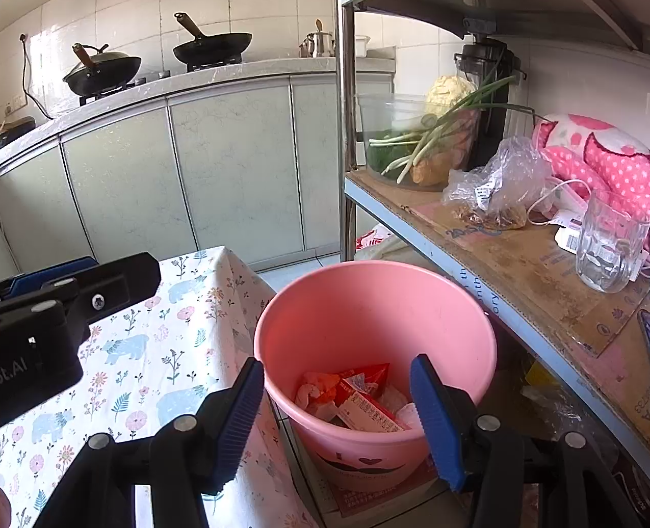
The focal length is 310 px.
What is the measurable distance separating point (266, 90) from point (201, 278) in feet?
2.54

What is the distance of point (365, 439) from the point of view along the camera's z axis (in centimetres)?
18.7

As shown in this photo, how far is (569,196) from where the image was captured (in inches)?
13.66

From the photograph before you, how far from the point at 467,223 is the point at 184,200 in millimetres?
900

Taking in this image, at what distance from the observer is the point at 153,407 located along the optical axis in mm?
223

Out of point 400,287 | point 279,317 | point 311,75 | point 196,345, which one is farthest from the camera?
point 311,75

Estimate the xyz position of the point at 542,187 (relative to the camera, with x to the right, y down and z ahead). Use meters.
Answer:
(0.275, -0.102, 0.321)

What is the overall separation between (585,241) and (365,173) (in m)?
0.41

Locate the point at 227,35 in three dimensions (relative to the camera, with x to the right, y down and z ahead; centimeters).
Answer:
(-36.0, -83.3, 87.3)

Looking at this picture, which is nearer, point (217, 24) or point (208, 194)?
point (208, 194)

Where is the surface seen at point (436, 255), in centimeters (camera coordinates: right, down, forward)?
(14.6, -1.3, 39.5)

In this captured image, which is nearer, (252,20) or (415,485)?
(415,485)

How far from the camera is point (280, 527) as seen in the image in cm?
14.3

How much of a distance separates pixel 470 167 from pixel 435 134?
108mm

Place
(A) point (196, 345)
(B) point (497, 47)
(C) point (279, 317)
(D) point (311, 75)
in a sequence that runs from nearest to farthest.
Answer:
1. (A) point (196, 345)
2. (C) point (279, 317)
3. (B) point (497, 47)
4. (D) point (311, 75)

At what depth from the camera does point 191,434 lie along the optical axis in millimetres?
67

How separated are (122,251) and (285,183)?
2.107 ft

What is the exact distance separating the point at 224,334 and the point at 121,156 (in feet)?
2.84

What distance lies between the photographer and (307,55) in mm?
1138

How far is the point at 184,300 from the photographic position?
0.34 m

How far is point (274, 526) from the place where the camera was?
141mm

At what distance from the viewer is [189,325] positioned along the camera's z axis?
310 millimetres
